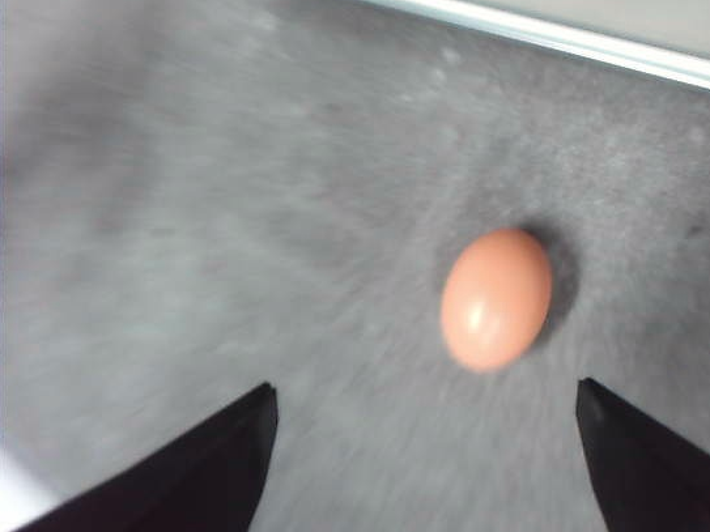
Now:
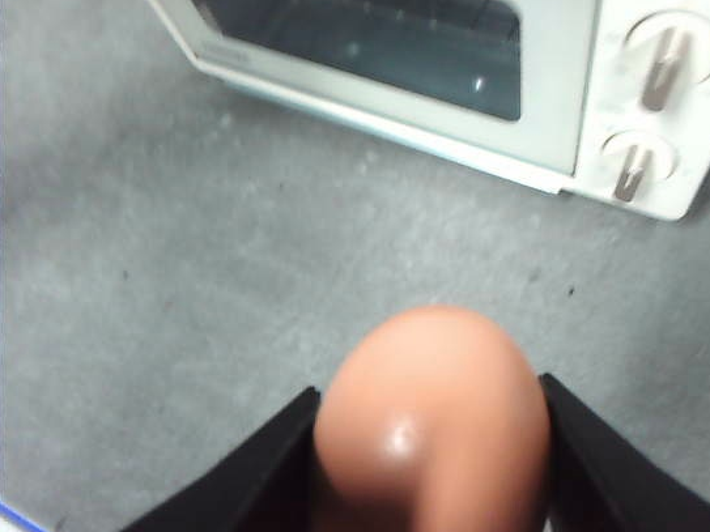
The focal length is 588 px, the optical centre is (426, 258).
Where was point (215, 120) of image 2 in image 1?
[252, 23]
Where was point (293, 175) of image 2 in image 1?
[348, 91]
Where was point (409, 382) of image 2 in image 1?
moved
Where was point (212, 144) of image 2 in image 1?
[248, 55]
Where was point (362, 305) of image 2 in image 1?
[443, 271]
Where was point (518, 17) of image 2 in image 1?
out of view
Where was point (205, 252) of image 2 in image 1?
[247, 201]
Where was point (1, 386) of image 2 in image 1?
[43, 365]
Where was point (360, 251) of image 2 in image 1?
[438, 195]
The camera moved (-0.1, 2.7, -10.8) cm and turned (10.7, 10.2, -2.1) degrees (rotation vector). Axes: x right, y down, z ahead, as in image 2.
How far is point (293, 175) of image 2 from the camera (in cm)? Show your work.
Match in image 1: (348, 91)
Lens distortion: small
Without the rotation = (348, 91) rotated by (-10.7, -10.2, 2.1) degrees = (247, 196)
Disparity in x = 247 - 293 = -46 px
Pixels from centre = 247 - 426 = -179 px
Depth = (focal length * move right - pixels from centre * move ahead) / disparity = (588 * (-0.1) - (-179) * (-10.8)) / (-46) = (-58.8 - 1933.2) / (-46) = -1992 / (-46) = 43.3 cm
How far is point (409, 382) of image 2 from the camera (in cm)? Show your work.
Match in image 1: it moved, so can't triangulate
Estimated depth ≈ 9.1 cm
